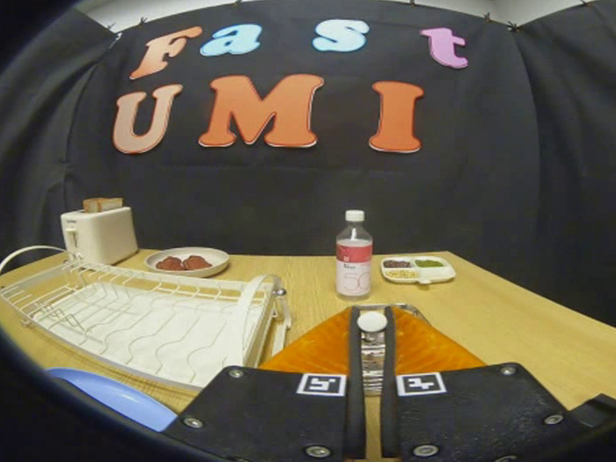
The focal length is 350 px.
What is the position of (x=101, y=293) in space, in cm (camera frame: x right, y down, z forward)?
(-34.9, 9.6, 45.3)

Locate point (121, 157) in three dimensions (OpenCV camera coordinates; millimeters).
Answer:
(-532, -207, 786)

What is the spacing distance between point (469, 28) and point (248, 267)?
852 millimetres

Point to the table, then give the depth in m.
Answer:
(540,332), 0.338 m

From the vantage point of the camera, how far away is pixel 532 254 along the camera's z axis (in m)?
0.763

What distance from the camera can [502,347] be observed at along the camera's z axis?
318mm

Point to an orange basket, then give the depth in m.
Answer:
[426,350], 0.097 m

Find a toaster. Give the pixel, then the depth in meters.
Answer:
[99,232], 0.578 meters

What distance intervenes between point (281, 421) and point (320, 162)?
727mm

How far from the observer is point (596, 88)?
473 mm

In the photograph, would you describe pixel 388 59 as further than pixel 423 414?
Yes

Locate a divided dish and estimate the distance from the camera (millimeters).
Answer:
(418, 268), 632 millimeters

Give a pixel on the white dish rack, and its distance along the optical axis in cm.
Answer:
(145,313), 40.5 cm

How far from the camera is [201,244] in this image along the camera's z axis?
2.624 feet

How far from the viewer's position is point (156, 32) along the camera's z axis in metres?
0.743

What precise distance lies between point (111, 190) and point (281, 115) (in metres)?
0.522

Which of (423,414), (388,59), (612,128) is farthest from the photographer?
(388,59)

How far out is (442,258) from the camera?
74.1 centimetres

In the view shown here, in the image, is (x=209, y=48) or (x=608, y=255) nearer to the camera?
(x=608, y=255)

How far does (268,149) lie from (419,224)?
39.3 cm

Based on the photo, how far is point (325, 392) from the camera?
78 mm

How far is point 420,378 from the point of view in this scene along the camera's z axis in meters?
0.080

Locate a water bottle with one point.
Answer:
[354, 255]
